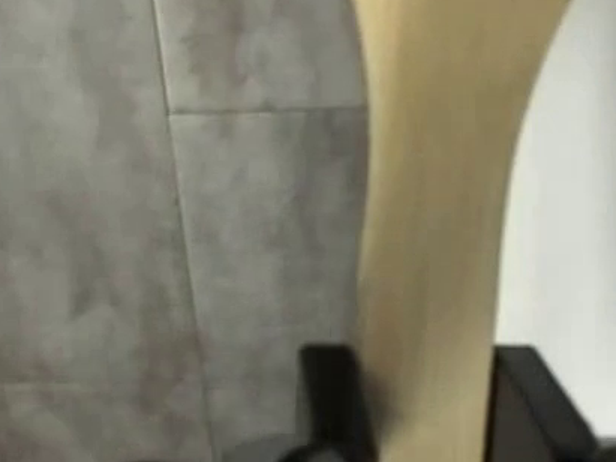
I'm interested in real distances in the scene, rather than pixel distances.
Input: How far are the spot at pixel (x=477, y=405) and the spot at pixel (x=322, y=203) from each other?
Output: 1.19 m.
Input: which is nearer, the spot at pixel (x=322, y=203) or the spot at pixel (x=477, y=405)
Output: The spot at pixel (x=477, y=405).
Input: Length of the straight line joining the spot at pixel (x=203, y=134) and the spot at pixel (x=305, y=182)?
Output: 0.14 m.
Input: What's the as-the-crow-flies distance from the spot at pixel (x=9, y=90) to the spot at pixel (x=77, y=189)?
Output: 0.15 m.
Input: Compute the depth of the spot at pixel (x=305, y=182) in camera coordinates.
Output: 1.35 m.
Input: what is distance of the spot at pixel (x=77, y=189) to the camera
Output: 1.35 m.
